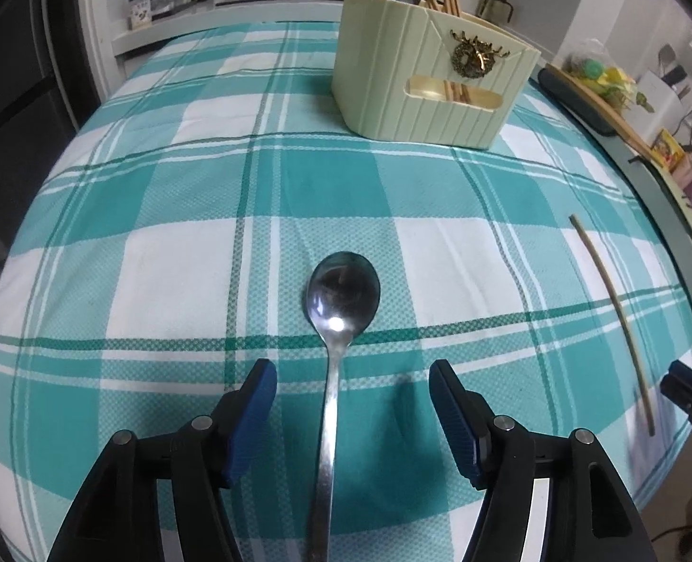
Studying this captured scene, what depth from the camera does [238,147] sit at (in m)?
0.204

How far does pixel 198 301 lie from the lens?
14.1 centimetres

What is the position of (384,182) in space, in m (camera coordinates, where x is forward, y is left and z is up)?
(0.201, -0.027, 0.070)

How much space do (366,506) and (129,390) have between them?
127mm

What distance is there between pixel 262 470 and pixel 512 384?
5.36 inches

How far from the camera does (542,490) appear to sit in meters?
0.105

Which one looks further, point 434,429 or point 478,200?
point 478,200

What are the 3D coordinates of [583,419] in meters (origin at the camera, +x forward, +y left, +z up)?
(0.128, -0.156, -0.089)

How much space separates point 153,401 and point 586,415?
25.6 centimetres

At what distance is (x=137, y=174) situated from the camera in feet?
0.596

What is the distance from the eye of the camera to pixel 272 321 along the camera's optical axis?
14.1cm

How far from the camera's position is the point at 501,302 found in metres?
0.162

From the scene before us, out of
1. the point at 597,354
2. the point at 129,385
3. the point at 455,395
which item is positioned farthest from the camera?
the point at 597,354

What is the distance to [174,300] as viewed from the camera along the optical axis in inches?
5.46

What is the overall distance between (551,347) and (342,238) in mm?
151

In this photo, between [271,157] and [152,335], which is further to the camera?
[271,157]

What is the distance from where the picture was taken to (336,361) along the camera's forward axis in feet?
0.444

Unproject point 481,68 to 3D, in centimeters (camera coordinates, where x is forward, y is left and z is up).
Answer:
(16.1, -10.1, 16.2)

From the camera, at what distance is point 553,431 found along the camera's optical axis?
0.407 feet

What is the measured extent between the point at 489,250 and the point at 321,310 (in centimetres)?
12.3

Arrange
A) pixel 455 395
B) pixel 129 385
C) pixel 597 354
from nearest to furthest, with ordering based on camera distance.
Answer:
pixel 455 395 → pixel 129 385 → pixel 597 354

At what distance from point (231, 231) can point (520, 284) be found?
0.188 m
